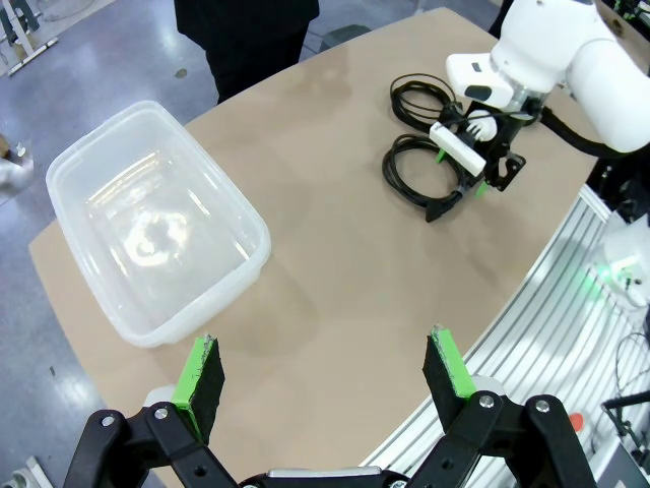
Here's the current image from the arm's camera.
For this image, determine the depth of pixel (429, 412). ~57.9 cm
Are the camera and pixel (163, 41) separated by more than 400 cm? Return a boolean. False
How far is pixel (140, 299) away from pixel (163, 41)? ~228.8 cm
